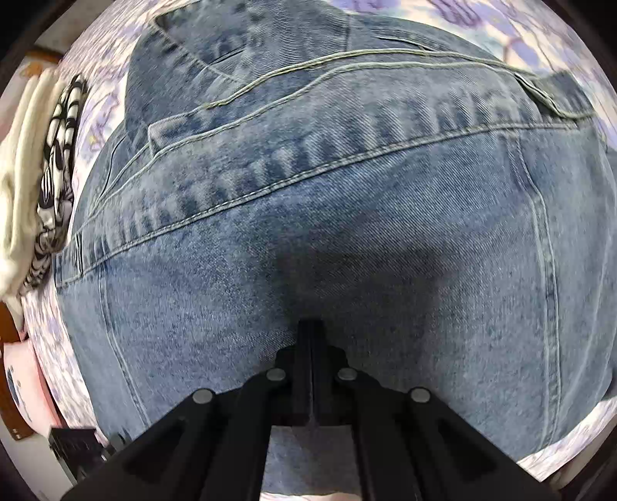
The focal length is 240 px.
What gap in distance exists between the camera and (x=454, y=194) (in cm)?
8.2

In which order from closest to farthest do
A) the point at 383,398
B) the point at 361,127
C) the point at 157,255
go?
the point at 383,398 < the point at 361,127 < the point at 157,255

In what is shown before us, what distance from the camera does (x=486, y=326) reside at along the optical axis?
0.278ft

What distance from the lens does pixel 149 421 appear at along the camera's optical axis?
5.45 inches

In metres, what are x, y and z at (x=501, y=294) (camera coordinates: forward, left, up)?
(0.082, -0.089, -0.014)

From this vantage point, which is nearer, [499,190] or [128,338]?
[499,190]

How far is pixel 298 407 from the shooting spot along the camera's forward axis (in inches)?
2.57

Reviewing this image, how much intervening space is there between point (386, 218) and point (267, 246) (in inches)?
2.01

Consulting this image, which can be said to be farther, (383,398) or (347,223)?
(347,223)

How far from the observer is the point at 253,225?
0.10 meters

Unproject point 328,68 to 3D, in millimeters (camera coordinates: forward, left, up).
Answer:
(83, -9, 93)

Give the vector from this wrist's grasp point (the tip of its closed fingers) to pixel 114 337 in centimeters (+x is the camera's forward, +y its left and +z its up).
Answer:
(0.5, 15.7, -2.3)

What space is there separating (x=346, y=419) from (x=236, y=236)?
8.6 centimetres

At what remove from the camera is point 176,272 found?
0.11m

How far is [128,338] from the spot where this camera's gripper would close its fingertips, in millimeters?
135

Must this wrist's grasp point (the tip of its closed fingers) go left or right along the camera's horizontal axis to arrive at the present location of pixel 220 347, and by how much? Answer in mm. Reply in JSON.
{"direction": "left", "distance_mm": 47}

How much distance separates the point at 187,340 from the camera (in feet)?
0.38

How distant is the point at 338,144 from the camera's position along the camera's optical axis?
0.09 meters

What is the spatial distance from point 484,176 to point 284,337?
11.7cm

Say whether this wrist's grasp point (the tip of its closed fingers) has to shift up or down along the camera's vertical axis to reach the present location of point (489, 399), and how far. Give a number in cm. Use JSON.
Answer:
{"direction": "down", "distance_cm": 3.9}

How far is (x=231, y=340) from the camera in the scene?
0.360ft

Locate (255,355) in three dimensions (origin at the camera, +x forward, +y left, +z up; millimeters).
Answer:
(108, 26, -45)

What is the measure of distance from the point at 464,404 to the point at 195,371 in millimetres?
154

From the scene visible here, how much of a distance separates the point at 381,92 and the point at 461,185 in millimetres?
54

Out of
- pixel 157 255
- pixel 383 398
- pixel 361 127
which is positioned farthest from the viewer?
pixel 157 255

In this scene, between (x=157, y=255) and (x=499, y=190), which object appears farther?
(x=157, y=255)

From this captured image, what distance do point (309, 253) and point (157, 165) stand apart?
101 millimetres
